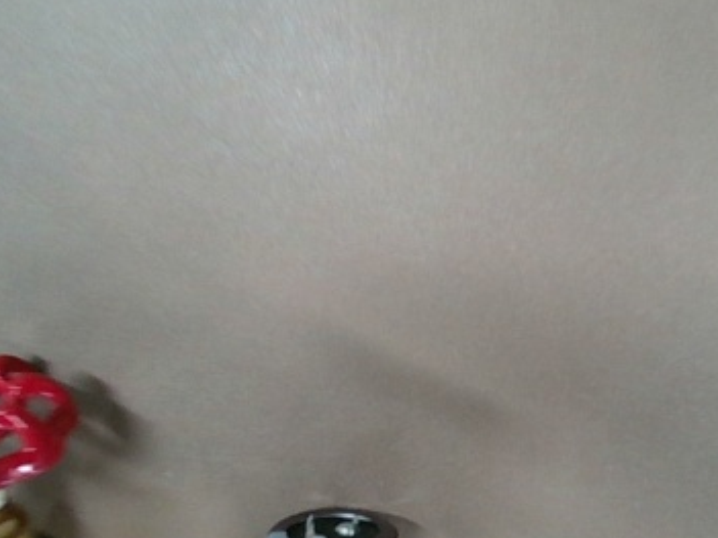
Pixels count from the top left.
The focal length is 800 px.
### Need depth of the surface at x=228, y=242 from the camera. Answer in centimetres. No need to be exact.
19 centimetres

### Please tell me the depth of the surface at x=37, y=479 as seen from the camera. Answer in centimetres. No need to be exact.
21 centimetres

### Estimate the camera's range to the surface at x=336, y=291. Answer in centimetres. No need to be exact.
19 centimetres

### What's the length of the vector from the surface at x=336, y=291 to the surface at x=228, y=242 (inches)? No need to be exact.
1 inch

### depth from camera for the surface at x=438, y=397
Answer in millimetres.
187 millimetres

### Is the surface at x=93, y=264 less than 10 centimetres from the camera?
No

